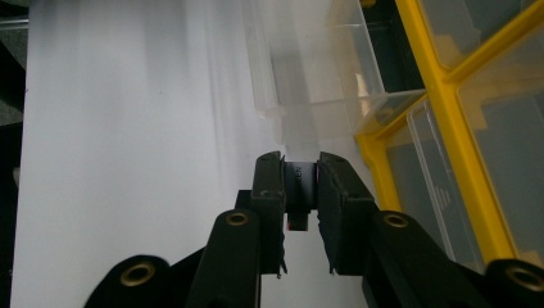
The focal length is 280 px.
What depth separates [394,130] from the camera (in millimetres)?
220

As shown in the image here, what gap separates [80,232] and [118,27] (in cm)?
21.1

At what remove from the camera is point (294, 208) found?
0.09 metres

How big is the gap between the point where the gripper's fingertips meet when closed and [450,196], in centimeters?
10.0

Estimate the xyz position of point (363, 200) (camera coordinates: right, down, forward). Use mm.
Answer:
(23, 12, 71)

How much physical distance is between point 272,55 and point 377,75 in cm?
14.5

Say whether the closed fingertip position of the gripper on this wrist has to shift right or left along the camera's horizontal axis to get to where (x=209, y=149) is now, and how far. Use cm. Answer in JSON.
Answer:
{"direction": "left", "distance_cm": 6.7}

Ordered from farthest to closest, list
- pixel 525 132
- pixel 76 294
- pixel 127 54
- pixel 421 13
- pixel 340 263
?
pixel 127 54
pixel 76 294
pixel 421 13
pixel 525 132
pixel 340 263

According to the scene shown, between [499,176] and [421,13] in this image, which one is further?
[421,13]

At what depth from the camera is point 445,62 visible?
0.494ft

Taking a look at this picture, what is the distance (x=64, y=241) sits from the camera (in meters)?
0.24

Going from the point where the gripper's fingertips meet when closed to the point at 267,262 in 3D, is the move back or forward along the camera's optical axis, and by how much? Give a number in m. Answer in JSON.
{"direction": "back", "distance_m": 0.040}

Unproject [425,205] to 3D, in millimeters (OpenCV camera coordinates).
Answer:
(110, 37, 198)

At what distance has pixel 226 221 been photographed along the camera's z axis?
0.220ft

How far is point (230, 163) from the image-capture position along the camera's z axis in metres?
0.26

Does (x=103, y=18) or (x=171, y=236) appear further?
(x=103, y=18)

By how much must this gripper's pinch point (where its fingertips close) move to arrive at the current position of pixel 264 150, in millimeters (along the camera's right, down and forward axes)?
(-15, -9, 153)

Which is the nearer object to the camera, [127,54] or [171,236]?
[171,236]

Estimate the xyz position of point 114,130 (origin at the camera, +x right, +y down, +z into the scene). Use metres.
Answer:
(-0.150, -0.023, 0.266)

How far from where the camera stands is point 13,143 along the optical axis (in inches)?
10.63

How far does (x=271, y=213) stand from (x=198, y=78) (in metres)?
0.24

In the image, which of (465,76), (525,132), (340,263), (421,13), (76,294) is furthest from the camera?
(76,294)

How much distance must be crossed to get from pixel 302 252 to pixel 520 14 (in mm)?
205

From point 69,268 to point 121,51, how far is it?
21.1 centimetres

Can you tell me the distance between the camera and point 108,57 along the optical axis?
0.29 m

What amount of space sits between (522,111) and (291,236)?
0.590 ft

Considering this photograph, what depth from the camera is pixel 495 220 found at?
0.13m
